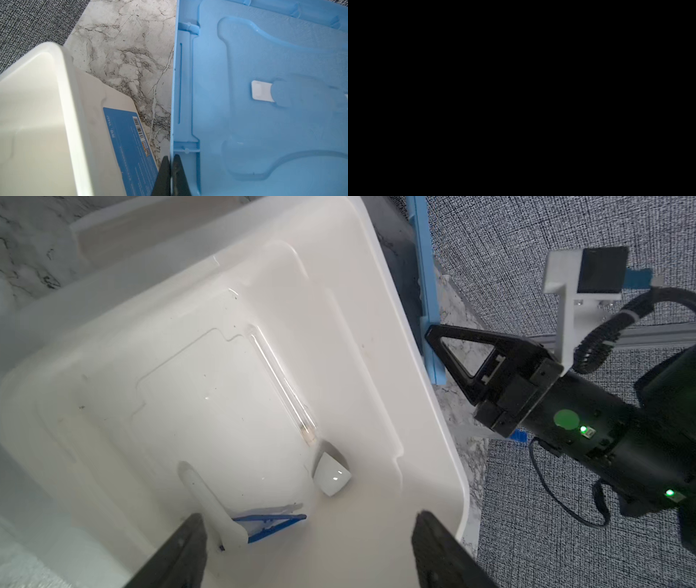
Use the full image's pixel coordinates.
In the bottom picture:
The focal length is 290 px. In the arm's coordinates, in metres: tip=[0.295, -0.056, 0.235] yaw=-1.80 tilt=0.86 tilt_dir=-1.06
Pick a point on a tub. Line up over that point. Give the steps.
Tub: at (217, 380)
Where the gripper would land: (140, 436)
Error right in the image ≈ 0.073 m
Error up in the image ≈ 0.046 m
Image right, in the arm's axes = (cos(yaw), sin(yaw)) = (cos(-1.80), sin(-1.80)) = (-0.227, -0.974)
Image up, in the arm's axes = (-sin(yaw), cos(yaw)) = (0.974, -0.227)
Move = error right × image right + error up × image up = 0.073 × (-0.227, -0.974) + 0.046 × (0.974, -0.227) = (0.028, -0.082) m
Goal = tip + move = (0.295, -0.056) + (0.028, -0.082) = (0.323, -0.138) m
Length of the move = √(0.028² + (-0.082)²) = 0.087 m
Already lined up (within 0.02 m)? 0.087 ≥ 0.02, so no
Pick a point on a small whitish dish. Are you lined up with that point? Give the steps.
Small whitish dish: at (332, 478)
Where the gripper would land: (140, 436)
Error right in the image ≈ 0.213 m
Error up in the image ≈ -0.069 m
Image right, in the arm's axes = (cos(yaw), sin(yaw)) = (cos(-1.80), sin(-1.80)) = (-0.227, -0.974)
Image up, in the arm's axes = (-sin(yaw), cos(yaw)) = (0.974, -0.227)
Move = error right × image right + error up × image up = 0.213 × (-0.227, -0.974) + (-0.069) × (0.974, -0.227) = (-0.116, -0.192) m
Goal = tip + move = (0.295, -0.056) + (-0.116, -0.192) = (0.179, -0.248) m
Length of the move = √((-0.116)² + (-0.192)²) = 0.224 m
Lined up (within 0.02 m)? 0.224 ≥ 0.02, so no
